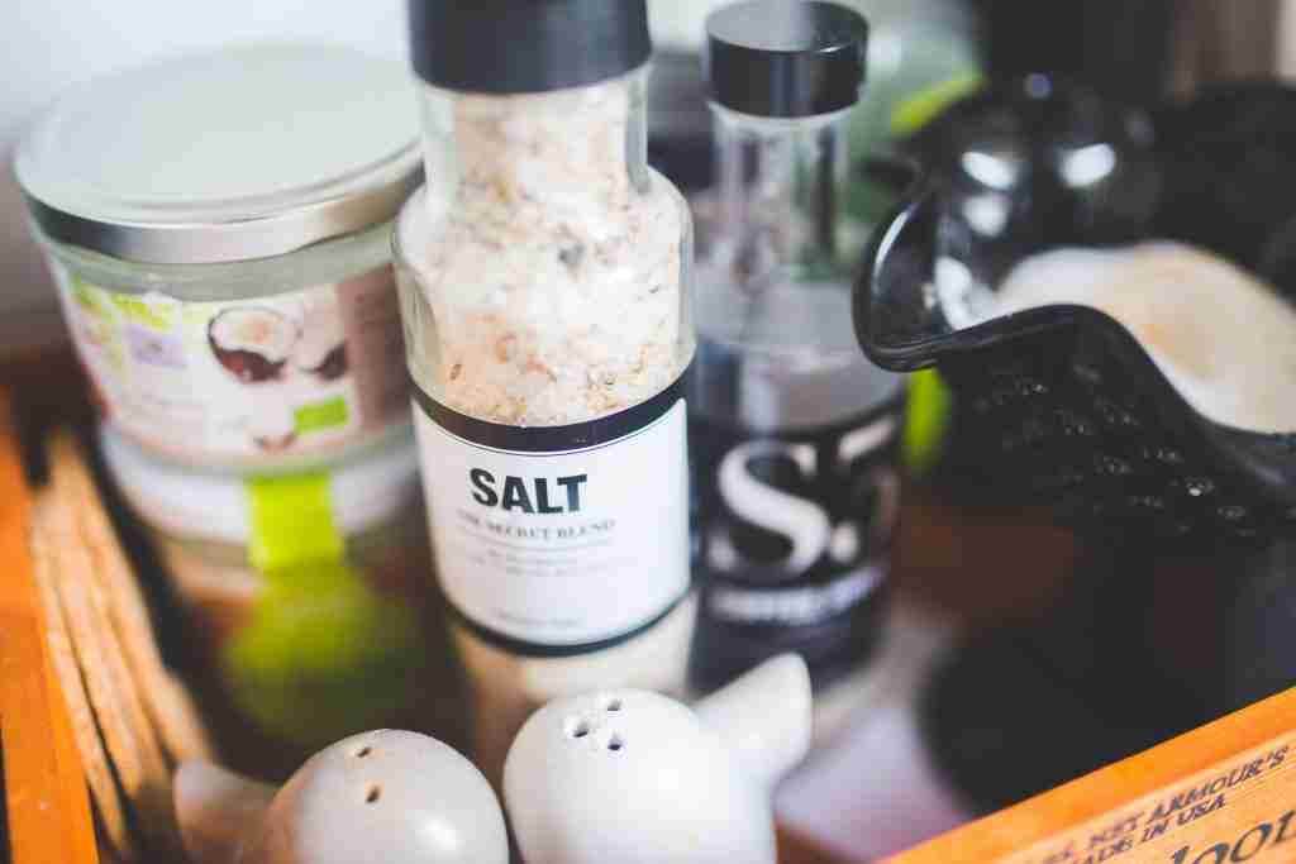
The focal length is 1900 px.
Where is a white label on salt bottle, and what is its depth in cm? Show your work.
Location: (560, 521)
Edge pixels: (430, 510), (687, 531)
Span in the image = √((687 - 430)² + (531 - 510)²) = 258 px
Physical span ≈ 5.8 cm
Distance = focal length × physical span / span in the image = 1900 × 5.8 / 258 = 42.7 cm
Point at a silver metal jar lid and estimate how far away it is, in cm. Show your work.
Location: (224, 154)
Edge pixels: (18, 181), (415, 130)
Span in the image = √((415 - 18)² + (181 - 130)²) = 400 px
Physical span ≈ 9.6 cm
Distance = focal length × physical span / span in the image = 1900 × 9.6 / 400 = 45.6 cm
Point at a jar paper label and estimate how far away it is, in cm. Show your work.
Location: (244, 368)
Edge pixels: (81, 358), (405, 376)
Span in the image = √((405 - 81)² + (376 - 358)²) = 324 px
Physical span ≈ 7.8 cm
Distance = focal length × physical span / span in the image = 1900 × 7.8 / 324 = 45.7 cm
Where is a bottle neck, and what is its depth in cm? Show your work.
Location: (538, 146)
Edge pixels: (424, 153), (647, 138)
Span in the image = √((647 - 424)² + (153 - 138)²) = 224 px
Physical span ≈ 4.6 cm
Distance = focal length × physical span / span in the image = 1900 × 4.6 / 224 = 39.0 cm
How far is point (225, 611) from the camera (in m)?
0.494
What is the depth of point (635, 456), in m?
0.418
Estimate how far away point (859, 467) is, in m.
0.498
